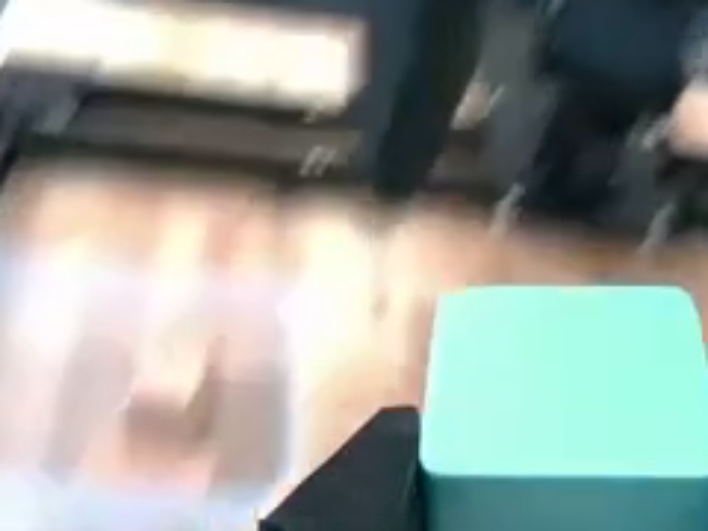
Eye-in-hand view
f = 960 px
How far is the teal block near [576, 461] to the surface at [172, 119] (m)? 0.588m
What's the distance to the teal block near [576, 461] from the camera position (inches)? 3.5in
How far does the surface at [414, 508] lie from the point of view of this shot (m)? 0.090m
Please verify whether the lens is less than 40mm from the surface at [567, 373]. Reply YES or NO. NO
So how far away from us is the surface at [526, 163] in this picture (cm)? 64.0cm
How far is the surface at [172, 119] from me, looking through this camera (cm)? 64.9cm
